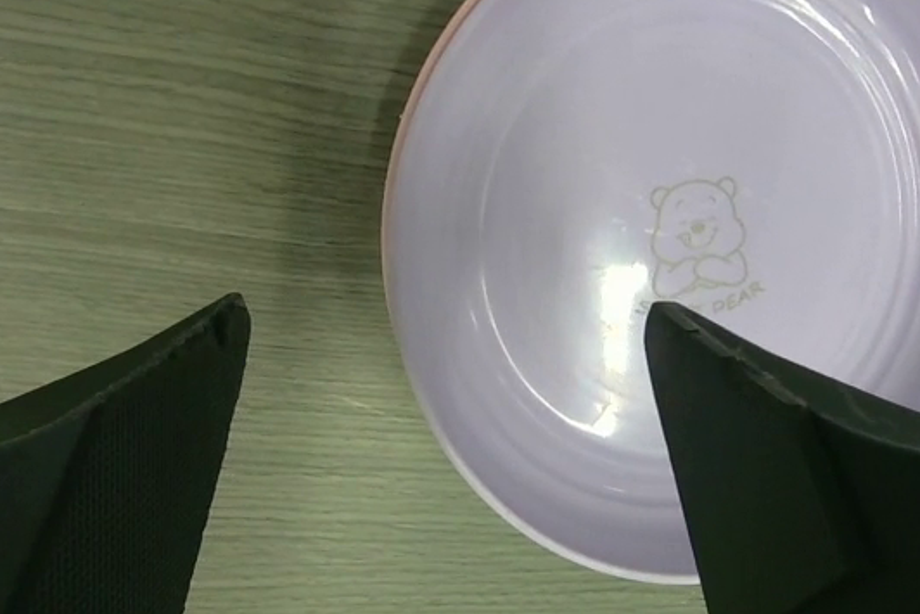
What's the along-axis gap between the gripper tips and the top plate located at (x=711, y=97)?
Approx. 8.5 centimetres.
Operator check: the top plate located at (x=711, y=97) left or right of TCP?
Right.
